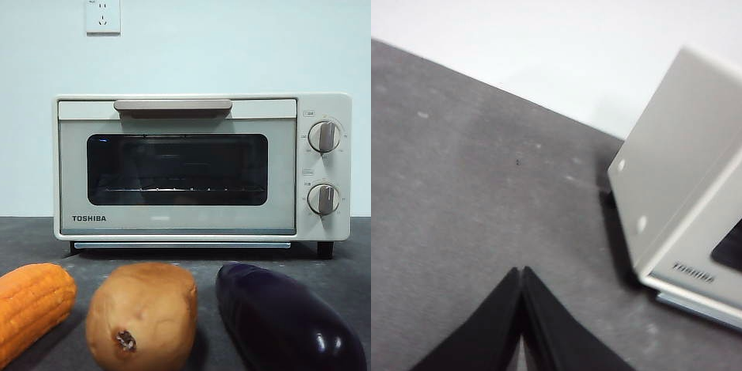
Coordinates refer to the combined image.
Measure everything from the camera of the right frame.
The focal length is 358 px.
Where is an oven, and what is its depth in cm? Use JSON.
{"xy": [693, 181], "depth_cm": 29.1}
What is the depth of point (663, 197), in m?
0.33
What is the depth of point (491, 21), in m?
0.64
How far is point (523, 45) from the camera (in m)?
0.65
